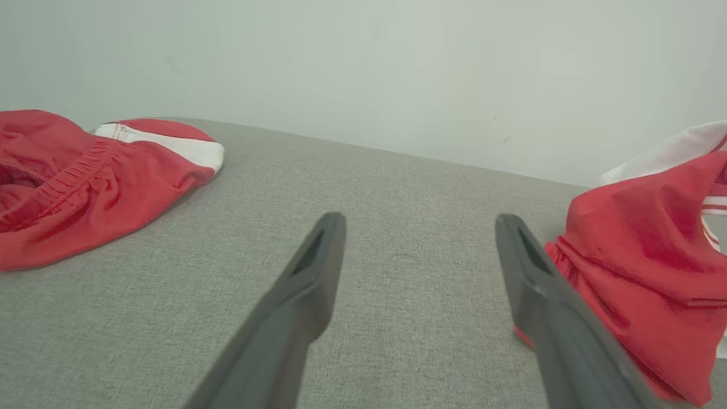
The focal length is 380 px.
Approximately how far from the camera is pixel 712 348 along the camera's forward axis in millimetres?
212

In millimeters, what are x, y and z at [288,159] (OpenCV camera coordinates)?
(-82, -49, 428)

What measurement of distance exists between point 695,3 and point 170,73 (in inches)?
34.76

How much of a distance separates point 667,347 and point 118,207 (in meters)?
0.400

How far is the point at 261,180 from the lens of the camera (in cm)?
37.8

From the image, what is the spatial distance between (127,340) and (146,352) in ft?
0.048

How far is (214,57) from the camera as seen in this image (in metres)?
0.647

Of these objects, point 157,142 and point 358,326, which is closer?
point 358,326

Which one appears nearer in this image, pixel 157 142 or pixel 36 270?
pixel 36 270

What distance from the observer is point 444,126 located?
0.675 m

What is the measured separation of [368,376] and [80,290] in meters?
0.187

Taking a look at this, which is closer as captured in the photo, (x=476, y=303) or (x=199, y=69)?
(x=476, y=303)

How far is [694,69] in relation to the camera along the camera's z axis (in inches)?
23.35

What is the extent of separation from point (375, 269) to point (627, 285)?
186mm

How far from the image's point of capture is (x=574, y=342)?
65mm

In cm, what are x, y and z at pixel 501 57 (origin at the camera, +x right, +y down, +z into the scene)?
(23.3, -24.9, 61.4)

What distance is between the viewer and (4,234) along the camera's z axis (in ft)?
0.837

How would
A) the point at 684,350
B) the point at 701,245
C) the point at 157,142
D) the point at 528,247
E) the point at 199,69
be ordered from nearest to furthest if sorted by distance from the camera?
1. the point at 528,247
2. the point at 684,350
3. the point at 701,245
4. the point at 157,142
5. the point at 199,69

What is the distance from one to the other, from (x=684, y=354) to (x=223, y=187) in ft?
1.244

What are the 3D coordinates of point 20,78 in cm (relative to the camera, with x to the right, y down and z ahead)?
(-58.6, -21.5, 68.4)

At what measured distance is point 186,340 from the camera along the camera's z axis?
22.7cm

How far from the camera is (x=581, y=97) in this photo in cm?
63.2

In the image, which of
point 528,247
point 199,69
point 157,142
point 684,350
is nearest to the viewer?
point 528,247
